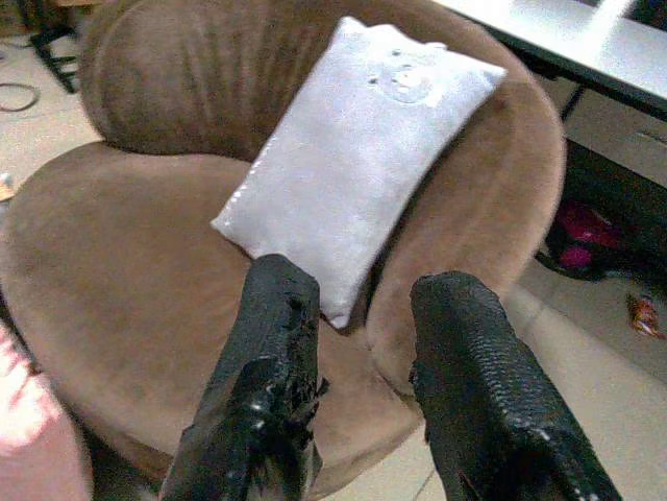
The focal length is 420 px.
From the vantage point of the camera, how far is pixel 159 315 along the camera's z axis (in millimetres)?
568

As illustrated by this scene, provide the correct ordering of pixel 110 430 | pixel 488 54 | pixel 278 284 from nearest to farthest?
pixel 278 284
pixel 110 430
pixel 488 54

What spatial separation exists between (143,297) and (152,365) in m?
0.10

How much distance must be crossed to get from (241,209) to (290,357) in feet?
1.97

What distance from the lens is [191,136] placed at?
863 mm

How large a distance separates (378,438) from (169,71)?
2.351ft

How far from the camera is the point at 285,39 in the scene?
780mm

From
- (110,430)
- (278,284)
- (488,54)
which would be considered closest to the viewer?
(278,284)

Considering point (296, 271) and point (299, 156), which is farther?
point (299, 156)

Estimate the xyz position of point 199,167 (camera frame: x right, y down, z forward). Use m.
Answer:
(-0.275, -0.161, 0.845)

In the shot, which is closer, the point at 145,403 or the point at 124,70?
the point at 145,403

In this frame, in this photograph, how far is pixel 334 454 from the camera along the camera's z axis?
0.53m

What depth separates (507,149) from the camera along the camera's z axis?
55.3cm

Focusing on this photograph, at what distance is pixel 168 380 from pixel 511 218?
0.46 m

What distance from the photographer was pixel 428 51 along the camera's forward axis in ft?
1.92

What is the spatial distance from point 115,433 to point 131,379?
6.2 centimetres

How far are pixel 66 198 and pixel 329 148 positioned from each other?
449mm

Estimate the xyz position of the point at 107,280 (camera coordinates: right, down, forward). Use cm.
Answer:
(-32.1, 4.5, 59.1)

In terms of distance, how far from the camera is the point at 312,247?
1.929ft

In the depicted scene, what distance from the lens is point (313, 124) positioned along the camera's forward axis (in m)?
0.60

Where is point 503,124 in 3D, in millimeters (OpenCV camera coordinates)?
(228, -168, 578)

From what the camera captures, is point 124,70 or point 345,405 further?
point 124,70

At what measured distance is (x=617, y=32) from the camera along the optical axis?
936 millimetres
